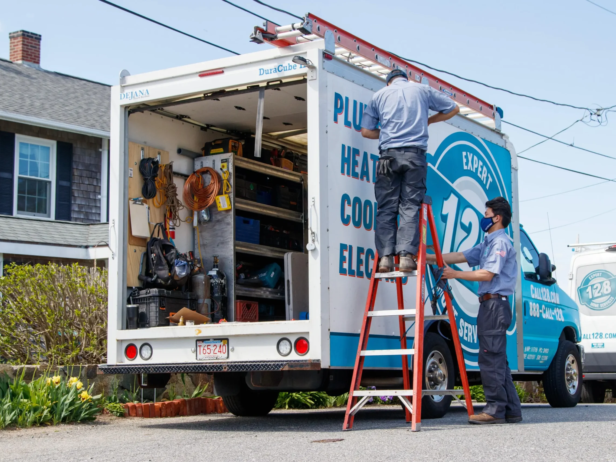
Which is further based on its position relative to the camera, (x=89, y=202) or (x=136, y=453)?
(x=89, y=202)

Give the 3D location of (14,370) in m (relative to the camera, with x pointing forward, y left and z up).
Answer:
(8.43, 2.86, -1.36)

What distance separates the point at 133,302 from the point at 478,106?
13.1 feet

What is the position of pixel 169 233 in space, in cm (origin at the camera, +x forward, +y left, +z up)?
(815, 131, -3)

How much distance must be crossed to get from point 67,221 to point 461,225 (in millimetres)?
11144

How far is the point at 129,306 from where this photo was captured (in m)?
7.49

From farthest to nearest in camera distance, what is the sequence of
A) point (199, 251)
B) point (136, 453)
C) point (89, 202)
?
point (89, 202), point (199, 251), point (136, 453)

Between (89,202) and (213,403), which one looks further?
(89,202)

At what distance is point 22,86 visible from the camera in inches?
745

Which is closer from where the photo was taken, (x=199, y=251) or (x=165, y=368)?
(x=165, y=368)

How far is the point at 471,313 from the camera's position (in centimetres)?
831

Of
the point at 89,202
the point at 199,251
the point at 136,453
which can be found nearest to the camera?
the point at 136,453

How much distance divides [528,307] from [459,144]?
6.90 feet

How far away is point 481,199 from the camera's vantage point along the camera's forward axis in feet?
28.5

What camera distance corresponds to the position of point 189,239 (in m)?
8.43

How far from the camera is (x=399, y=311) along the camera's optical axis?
6561mm

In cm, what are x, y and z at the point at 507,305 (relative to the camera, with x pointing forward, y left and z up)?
(708, -163, -61)

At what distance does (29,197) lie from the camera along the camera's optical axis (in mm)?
17378

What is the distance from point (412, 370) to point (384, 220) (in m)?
1.30

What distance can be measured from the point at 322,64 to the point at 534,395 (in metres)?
8.86

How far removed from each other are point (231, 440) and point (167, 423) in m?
2.02

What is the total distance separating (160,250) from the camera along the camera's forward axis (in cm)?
779

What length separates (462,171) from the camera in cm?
835
